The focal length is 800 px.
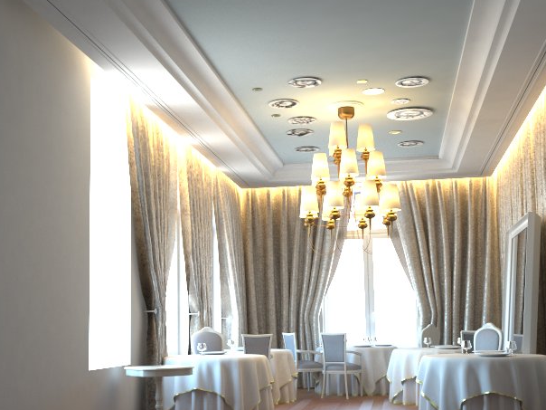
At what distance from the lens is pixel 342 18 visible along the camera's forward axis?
8297 mm

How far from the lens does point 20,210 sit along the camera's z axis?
23.5 feet

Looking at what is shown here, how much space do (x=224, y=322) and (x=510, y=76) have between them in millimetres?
7704

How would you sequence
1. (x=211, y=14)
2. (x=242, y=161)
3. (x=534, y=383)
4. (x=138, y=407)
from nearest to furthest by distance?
(x=211, y=14) → (x=534, y=383) → (x=138, y=407) → (x=242, y=161)

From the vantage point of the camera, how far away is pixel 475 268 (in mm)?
15633

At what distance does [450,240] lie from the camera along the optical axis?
52.5 ft

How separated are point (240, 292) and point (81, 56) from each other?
781cm

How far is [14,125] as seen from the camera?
23.5ft

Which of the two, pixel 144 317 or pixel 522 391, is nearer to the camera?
pixel 522 391

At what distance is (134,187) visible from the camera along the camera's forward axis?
33.4 feet

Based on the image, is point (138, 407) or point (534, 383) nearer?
point (534, 383)

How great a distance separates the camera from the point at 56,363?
7757 millimetres

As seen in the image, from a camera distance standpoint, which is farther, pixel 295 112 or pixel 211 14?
pixel 295 112

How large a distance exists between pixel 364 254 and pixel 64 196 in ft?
30.4

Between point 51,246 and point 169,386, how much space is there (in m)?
3.21

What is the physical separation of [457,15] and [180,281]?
6491 mm

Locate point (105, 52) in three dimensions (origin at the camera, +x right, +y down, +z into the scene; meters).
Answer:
(-1.74, -1.58, 8.33)

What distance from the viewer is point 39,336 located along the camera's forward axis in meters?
7.41

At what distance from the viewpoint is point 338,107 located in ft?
37.5

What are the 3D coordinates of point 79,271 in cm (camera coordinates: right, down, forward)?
(-207, 70, 844)

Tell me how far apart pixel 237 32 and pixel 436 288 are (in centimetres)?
861

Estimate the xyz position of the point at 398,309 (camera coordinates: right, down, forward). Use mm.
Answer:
(3492, 2910, 22498)

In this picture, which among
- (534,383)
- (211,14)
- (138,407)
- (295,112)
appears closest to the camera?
(211,14)
